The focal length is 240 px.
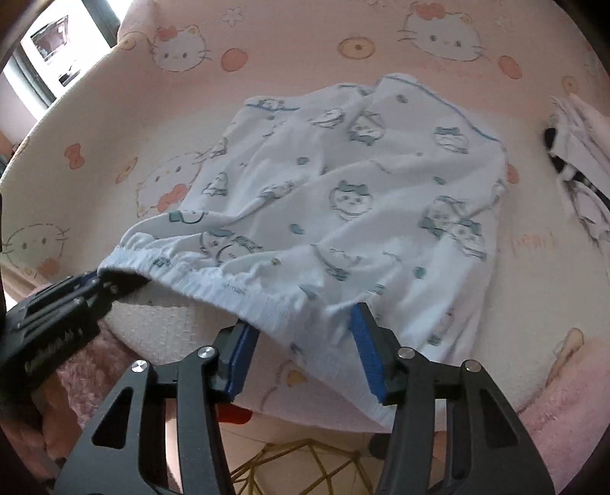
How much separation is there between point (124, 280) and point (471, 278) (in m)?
0.254

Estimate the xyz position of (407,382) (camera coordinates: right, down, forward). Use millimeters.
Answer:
(35, 43, 64)

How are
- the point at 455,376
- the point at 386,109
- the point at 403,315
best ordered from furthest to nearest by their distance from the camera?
the point at 386,109, the point at 403,315, the point at 455,376

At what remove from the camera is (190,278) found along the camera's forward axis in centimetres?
11.8

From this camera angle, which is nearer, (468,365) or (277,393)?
(468,365)

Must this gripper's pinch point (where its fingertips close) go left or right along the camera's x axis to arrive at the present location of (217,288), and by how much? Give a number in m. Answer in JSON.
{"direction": "left", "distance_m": 0.045}

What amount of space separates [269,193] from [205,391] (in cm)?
16.8

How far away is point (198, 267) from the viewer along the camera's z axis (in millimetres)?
128

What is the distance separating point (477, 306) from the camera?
0.140 m

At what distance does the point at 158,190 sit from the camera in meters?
0.293

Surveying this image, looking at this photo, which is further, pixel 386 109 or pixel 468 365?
pixel 386 109

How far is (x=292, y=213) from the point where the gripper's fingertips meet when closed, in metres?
0.096

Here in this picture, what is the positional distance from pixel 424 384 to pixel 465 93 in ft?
1.439

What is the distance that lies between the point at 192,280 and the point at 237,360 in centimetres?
5.9

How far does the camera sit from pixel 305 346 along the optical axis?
11.4cm

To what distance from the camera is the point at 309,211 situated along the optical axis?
192mm

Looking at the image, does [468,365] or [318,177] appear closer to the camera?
[468,365]

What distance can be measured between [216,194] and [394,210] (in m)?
0.170

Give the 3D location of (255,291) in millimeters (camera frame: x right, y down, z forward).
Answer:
(-24, 18, 113)

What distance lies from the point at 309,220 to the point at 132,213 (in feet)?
0.947

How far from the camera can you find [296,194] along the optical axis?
7.76 inches

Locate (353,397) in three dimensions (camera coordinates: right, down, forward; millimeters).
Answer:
(29, 82, 115)

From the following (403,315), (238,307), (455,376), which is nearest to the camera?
(455,376)

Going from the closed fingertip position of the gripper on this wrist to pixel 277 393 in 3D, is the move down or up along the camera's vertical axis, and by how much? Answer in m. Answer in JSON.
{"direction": "down", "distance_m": 0.057}

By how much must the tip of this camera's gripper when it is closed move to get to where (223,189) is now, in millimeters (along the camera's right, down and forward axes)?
(-83, -104, 97)

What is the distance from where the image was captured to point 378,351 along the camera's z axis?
3.25 inches

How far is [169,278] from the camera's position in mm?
115
